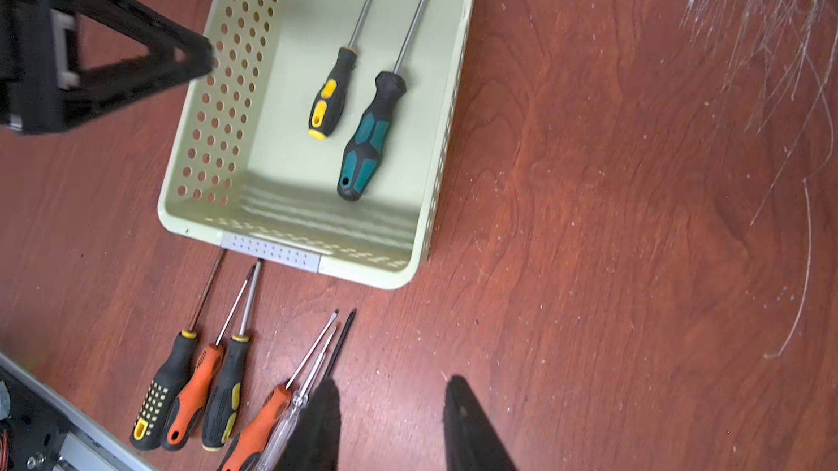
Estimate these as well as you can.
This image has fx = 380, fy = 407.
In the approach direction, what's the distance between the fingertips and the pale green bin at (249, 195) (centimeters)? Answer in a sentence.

To be level with the pale green bin at (249, 195), the gripper must still advance 26.2 centimeters.

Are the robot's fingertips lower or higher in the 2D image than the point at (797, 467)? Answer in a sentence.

In the 2D image, the robot's fingertips appear higher than the point at (797, 467).

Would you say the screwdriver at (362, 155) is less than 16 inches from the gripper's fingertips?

yep

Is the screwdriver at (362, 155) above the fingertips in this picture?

Yep.

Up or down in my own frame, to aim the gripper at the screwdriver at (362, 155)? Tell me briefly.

You'd move down.

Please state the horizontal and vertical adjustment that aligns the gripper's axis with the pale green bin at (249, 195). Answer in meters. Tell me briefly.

Move the gripper 0.136 meters left and 0.089 meters down.

